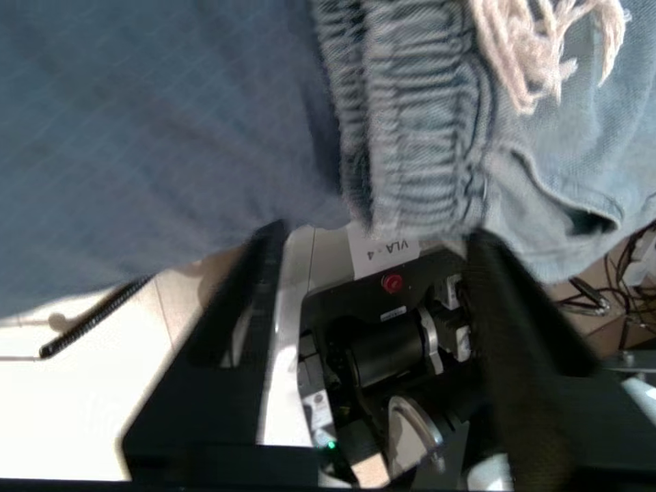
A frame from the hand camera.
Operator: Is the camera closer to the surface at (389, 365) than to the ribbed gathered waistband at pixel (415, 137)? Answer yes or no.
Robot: No
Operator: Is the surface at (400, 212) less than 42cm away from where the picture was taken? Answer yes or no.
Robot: Yes
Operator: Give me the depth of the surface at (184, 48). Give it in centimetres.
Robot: Roughly 15cm from the viewpoint.
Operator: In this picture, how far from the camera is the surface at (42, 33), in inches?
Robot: Around 5in.
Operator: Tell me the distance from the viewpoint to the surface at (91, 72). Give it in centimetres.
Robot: The surface at (91, 72) sits about 14cm away.
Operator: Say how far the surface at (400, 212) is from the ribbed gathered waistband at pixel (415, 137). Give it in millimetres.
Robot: 28mm
